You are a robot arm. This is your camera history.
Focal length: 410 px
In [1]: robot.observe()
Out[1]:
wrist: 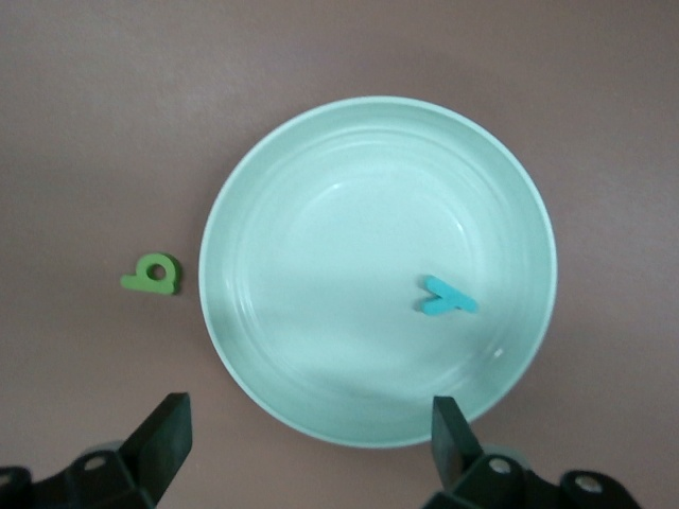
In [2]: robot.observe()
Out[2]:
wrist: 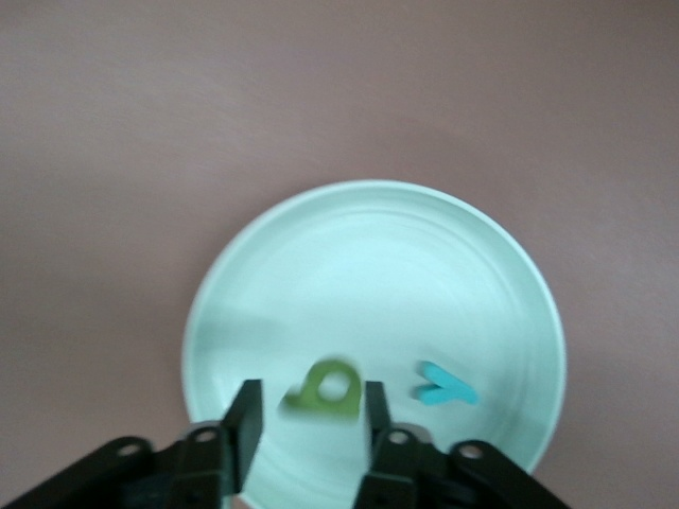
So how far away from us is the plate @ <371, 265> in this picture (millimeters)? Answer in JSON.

{"result_mm": 233}

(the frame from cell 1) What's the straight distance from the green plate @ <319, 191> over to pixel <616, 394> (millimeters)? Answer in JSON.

{"result_mm": 236}

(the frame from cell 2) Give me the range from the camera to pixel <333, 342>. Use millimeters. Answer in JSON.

{"result_mm": 236}

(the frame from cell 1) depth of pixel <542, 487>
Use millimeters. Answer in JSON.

{"result_mm": 103}

